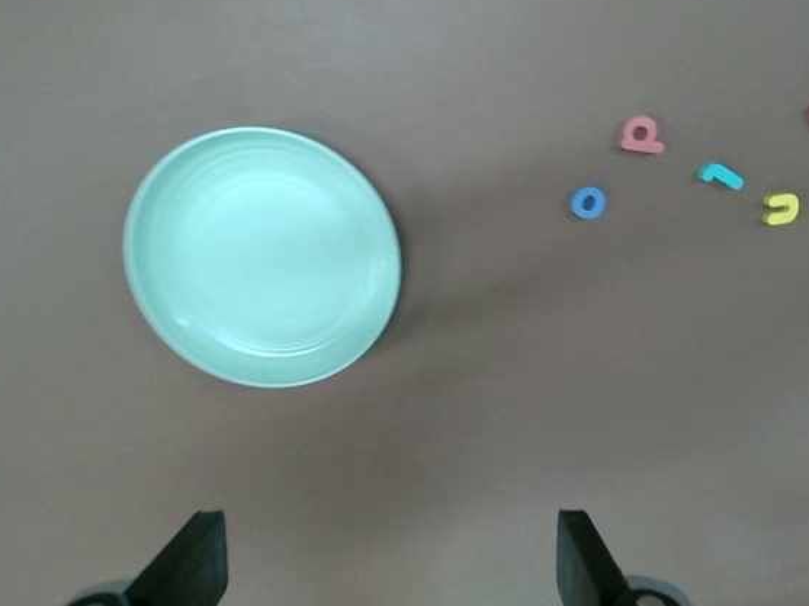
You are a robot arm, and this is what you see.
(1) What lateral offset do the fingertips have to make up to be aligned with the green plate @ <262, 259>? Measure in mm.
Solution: left: 118
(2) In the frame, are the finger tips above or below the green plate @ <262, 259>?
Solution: below
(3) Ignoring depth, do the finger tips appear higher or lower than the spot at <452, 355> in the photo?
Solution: lower
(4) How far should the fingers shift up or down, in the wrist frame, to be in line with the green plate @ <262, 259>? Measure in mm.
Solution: up: 77
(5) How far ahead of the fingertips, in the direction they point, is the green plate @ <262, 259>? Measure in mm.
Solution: 276
